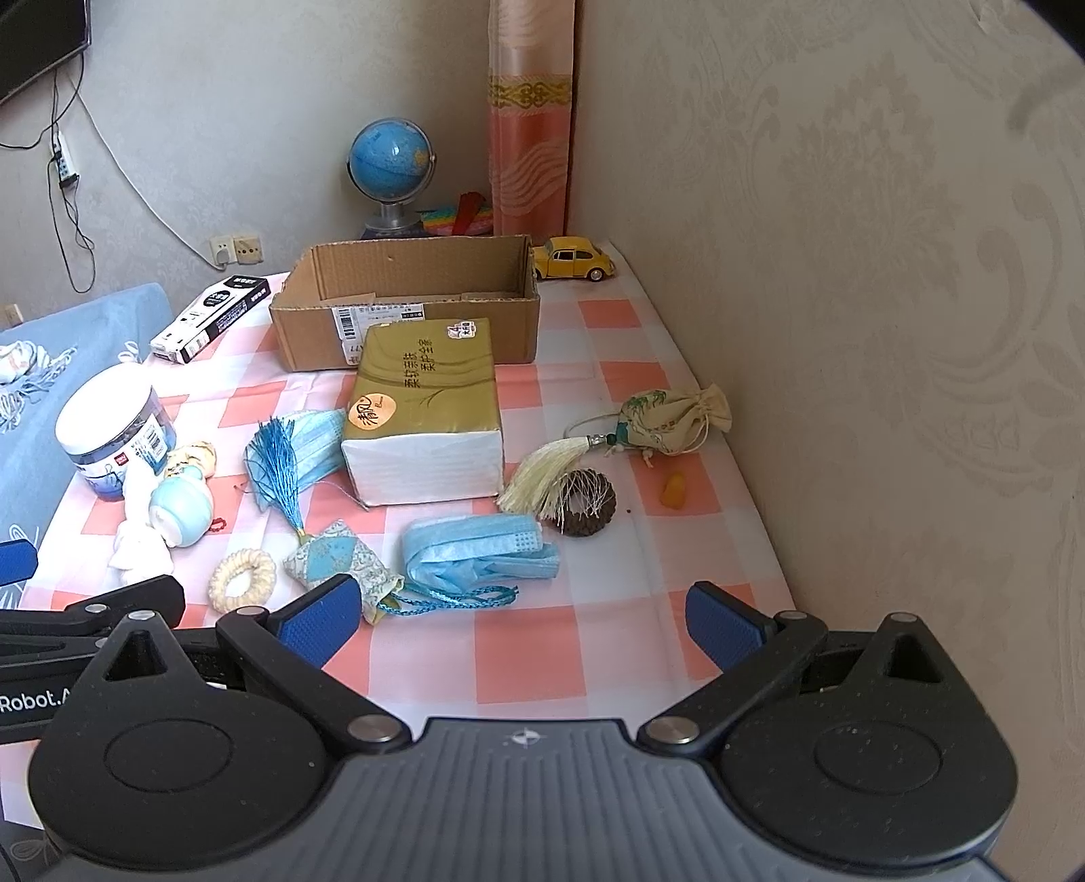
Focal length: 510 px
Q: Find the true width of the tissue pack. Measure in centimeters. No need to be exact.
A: 9cm
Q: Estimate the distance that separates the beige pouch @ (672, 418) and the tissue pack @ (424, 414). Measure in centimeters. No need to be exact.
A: 17cm
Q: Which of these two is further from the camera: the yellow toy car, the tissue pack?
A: the yellow toy car
